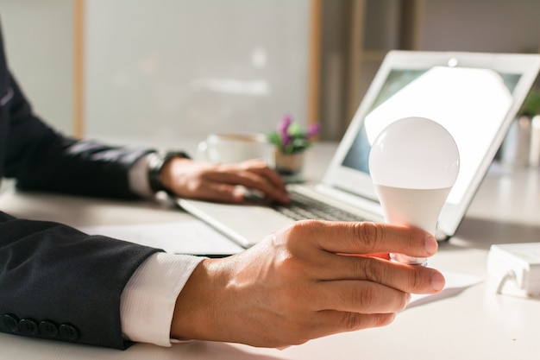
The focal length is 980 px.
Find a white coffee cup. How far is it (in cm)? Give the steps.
Location: (235, 148)
Edges: (197, 148), (272, 147)
Span in the image = sqrt((272 - 197)^2 + (148 - 147)^2) = 75 px
Real span: about 11.1 cm
Depth = focal length * real span / span in the image = 980 * 11.1 / 75 = 145.0 cm
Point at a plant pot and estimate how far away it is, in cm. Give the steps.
Location: (289, 166)
Edges: (274, 150), (303, 180)
Span in the image = sqrt((303 - 274)^2 + (180 - 150)^2) = 42 px
Real span: about 6.1 cm
Depth = focal length * real span / span in the image = 980 * 6.1 / 42 = 142.3 cm
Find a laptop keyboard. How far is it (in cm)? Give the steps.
Location: (313, 210)
Edges: (273, 205), (364, 219)
Span in the image = sqrt((364 - 273)^2 + (219 - 205)^2) = 92 px
Real span: about 11.3 cm
Depth = focal length * real span / span in the image = 980 * 11.3 / 92 = 120.4 cm
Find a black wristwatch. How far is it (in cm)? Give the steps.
Location: (158, 167)
Edges: (150, 188), (172, 151)
Span in the image = sqrt((172 - 150)^2 + (188 - 151)^2) = 43 px
Real span: about 5.8 cm
Depth = focal length * real span / span in the image = 980 * 5.8 / 43 = 132.2 cm
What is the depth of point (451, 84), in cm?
115.5
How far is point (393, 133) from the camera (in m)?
0.777
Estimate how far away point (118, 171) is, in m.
1.323
